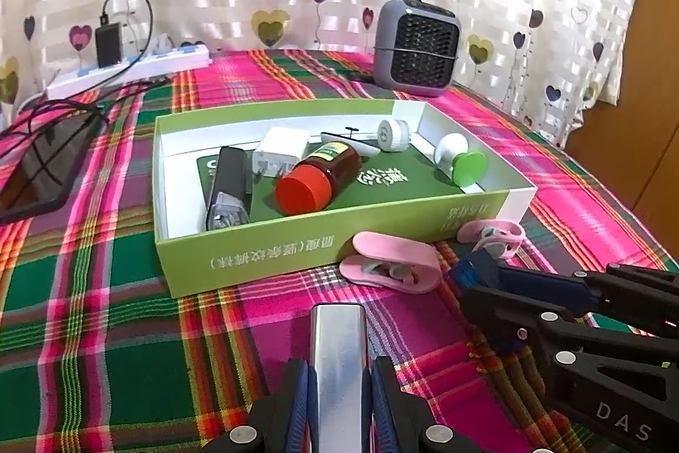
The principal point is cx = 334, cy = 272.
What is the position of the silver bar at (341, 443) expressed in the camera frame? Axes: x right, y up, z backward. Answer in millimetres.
(2, -52, -101)
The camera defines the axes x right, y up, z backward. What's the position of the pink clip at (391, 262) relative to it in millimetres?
(28, 8, -172)
